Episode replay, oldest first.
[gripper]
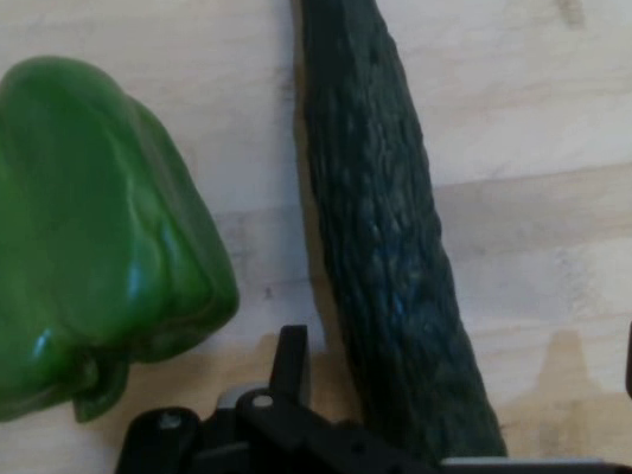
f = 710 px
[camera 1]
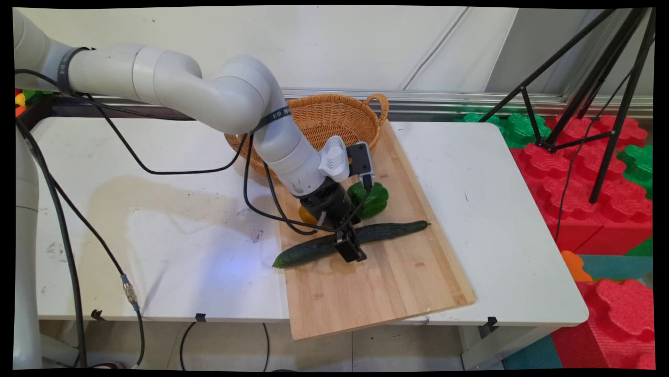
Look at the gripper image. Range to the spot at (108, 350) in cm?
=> 16.4
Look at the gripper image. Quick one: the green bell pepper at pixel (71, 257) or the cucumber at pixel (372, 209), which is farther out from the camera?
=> cucumber
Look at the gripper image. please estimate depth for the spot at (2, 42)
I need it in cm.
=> 23.2
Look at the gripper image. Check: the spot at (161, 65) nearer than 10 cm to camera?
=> no
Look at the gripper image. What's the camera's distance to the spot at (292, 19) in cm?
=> 23.7
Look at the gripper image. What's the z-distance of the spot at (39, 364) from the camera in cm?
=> 15.9
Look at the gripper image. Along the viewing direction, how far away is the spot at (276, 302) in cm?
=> 22.1
